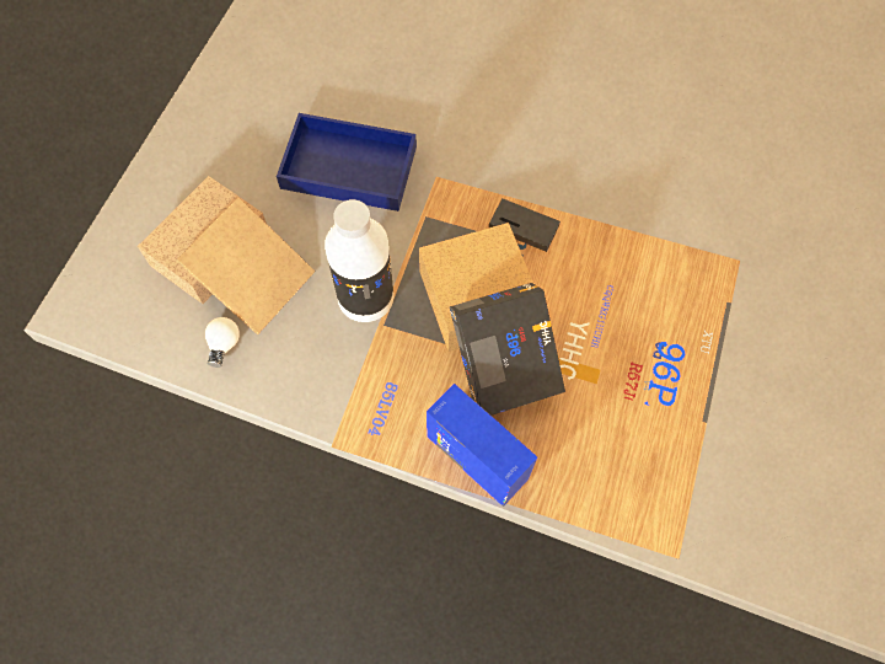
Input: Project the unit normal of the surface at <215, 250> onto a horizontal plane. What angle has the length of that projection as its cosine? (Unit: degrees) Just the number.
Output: 58
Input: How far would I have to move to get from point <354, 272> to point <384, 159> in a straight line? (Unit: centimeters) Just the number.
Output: 22
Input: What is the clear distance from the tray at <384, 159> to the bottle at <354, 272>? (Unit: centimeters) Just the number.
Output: 8
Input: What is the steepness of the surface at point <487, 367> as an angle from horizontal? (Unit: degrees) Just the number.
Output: 39
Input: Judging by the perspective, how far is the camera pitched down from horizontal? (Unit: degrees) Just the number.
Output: 66
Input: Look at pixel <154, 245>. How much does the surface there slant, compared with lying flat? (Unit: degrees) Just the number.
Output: 0
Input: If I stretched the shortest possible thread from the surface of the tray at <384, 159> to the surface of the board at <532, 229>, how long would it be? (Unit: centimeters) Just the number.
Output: 10
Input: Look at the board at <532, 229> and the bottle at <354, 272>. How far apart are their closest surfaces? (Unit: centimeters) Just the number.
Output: 12
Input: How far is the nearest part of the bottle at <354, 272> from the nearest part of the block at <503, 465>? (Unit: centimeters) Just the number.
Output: 12
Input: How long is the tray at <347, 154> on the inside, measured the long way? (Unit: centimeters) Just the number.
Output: 12
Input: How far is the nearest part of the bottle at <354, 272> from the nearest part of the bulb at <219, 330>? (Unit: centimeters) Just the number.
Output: 10
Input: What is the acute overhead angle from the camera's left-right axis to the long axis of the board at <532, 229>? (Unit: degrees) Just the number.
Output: 25
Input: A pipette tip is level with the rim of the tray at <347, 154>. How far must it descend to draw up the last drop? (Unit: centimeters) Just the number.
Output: 2
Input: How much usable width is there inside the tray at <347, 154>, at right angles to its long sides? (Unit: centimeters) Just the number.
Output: 8
